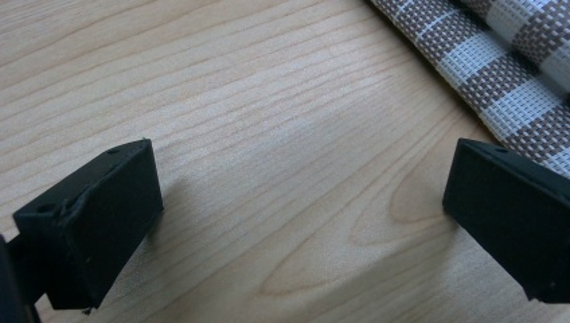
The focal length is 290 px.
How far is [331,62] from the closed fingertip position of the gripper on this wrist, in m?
0.041

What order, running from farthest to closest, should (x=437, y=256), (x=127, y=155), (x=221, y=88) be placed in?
(x=221, y=88) > (x=437, y=256) > (x=127, y=155)

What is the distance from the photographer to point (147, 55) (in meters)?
0.120

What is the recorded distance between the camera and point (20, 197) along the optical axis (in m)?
0.097

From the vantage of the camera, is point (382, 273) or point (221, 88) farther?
point (221, 88)

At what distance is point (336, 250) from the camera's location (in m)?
0.093

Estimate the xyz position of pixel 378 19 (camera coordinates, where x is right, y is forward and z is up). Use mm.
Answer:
(42, 130, 64)

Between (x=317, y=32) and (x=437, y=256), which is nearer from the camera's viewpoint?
(x=437, y=256)

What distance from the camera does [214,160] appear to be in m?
0.103

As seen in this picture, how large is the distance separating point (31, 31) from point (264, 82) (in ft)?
0.335

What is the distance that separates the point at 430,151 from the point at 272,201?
6.1 centimetres

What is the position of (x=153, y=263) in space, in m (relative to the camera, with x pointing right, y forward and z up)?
(-0.041, 0.090, -0.031)

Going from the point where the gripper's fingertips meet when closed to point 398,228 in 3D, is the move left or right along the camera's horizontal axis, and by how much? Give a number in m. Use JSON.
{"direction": "right", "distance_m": 0.033}

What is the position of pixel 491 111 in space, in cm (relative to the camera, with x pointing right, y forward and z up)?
(7.1, 10.0, 1.8)

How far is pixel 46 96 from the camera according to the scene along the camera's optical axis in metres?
0.111

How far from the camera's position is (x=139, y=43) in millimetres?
122

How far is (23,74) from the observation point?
0.115 meters

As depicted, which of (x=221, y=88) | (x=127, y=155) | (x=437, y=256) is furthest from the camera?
(x=221, y=88)

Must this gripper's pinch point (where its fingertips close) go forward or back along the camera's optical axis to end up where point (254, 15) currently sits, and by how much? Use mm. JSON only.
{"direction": "forward", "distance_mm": 22}

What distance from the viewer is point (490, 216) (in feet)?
0.229

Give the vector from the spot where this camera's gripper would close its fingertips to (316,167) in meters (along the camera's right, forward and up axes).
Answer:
(0.006, -0.004, -0.007)

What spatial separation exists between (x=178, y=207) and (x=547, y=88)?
0.130 metres

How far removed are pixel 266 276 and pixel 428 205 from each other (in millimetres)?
59

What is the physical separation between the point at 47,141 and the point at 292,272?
98 mm

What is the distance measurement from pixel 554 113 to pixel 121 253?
134 millimetres

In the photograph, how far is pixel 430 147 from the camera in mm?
107
